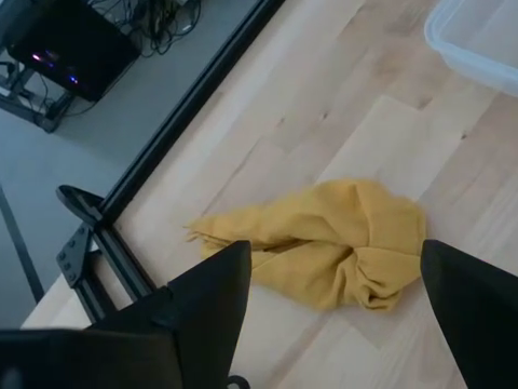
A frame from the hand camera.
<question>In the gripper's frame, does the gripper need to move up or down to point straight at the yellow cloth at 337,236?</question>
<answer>down</answer>
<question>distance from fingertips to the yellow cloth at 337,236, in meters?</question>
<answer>0.150</answer>
